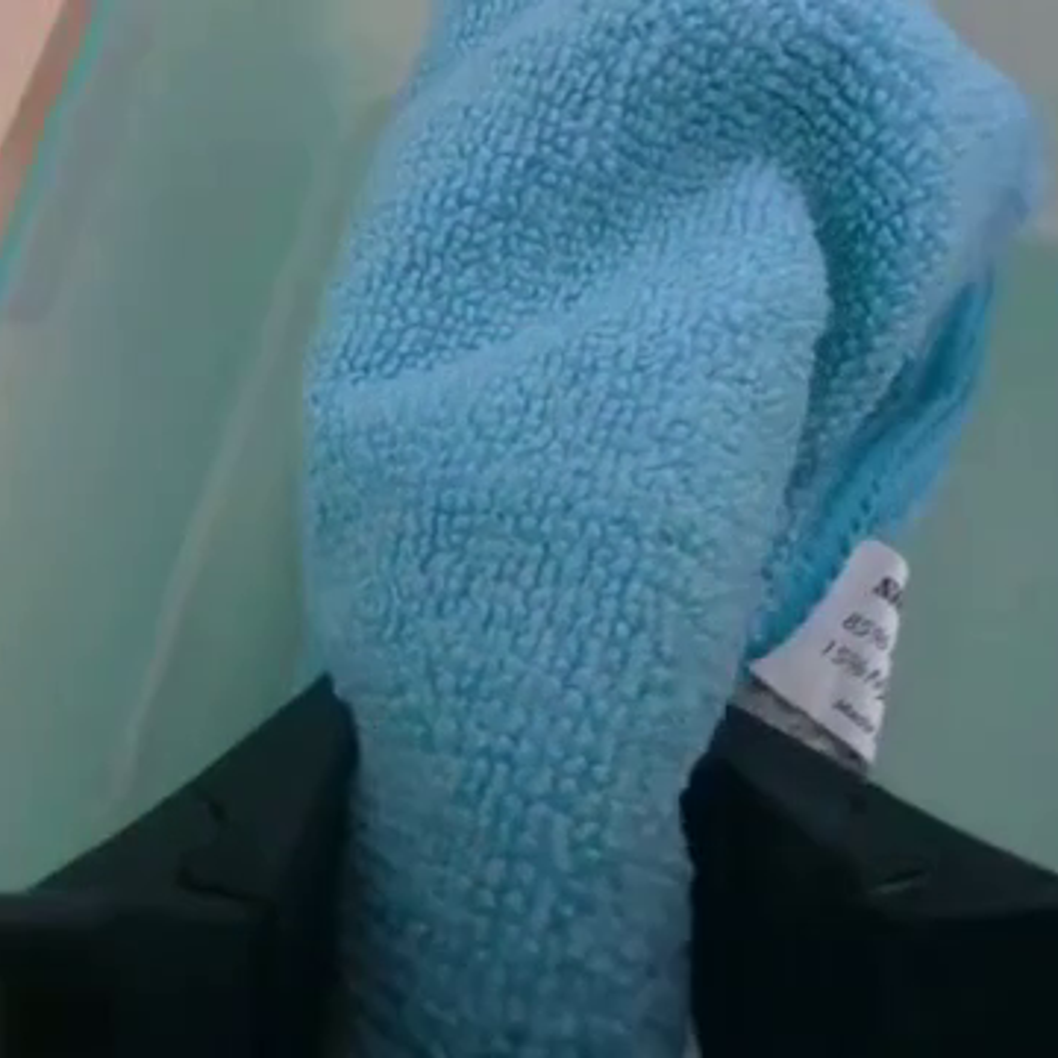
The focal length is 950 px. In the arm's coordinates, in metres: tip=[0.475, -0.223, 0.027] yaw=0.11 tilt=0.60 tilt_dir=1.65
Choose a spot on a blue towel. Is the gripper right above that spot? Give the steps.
Blue towel: pixel (700, 195)
Spot straight below the gripper: (493, 692)
Gap right in the image ≈ 0.018 m
Gap up in the image ≈ 0.047 m
Image right, in the arm's axes = (cos(yaw), sin(yaw)) = (cos(0.11), sin(0.11)) = (0.994, 0.110)
Image up, in the arm's axes = (-sin(yaw), cos(yaw)) = (-0.110, 0.994)
Move = gap right × image right + gap up × image up = 0.018 × (0.994, 0.110) + 0.047 × (-0.110, 0.994) = (0.013, 0.049) m
Target = tip + move = (0.475, -0.223) + (0.013, 0.049) = (0.488, -0.174) m
Length of the move = √(0.013² + 0.049²) = 0.051 m
Lined up (within 0.02 m)? 0.051 ≥ 0.02, so no
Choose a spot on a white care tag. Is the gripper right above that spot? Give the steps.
White care tag: pixel (824, 671)
Spot straight below the gripper: (493, 692)
Gap right in the image ≈ 0.036 m
Gap up in the image ≈ 0.002 m
Image right, in the arm's axes = (cos(yaw), sin(yaw)) = (cos(0.11), sin(0.11)) = (0.994, 0.110)
Image up, in the arm's axes = (-sin(yaw), cos(yaw)) = (-0.110, 0.994)
Move = gap right × image right + gap up × image up = 0.036 × (0.994, 0.110) + 0.002 × (-0.110, 0.994) = (0.036, 0.006) m
Target = tip + move = (0.475, -0.223) + (0.036, 0.006) = (0.511, -0.217) m
Length of the move = √(0.036² + 0.006²) = 0.036 m
Lined up (within 0.02 m)? 0.036 ≥ 0.02, so no
